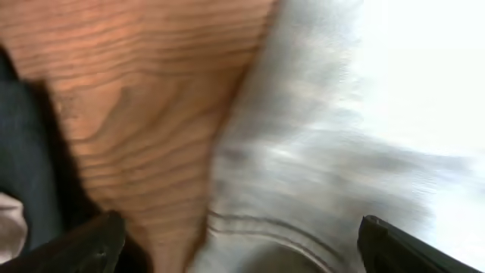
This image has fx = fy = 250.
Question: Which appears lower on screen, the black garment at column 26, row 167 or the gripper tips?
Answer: the gripper tips

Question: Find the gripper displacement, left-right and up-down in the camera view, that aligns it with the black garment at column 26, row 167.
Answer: 102 mm to the left, 9 mm up

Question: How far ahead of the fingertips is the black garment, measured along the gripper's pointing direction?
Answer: approx. 26 mm

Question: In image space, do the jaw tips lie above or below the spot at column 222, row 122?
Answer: below

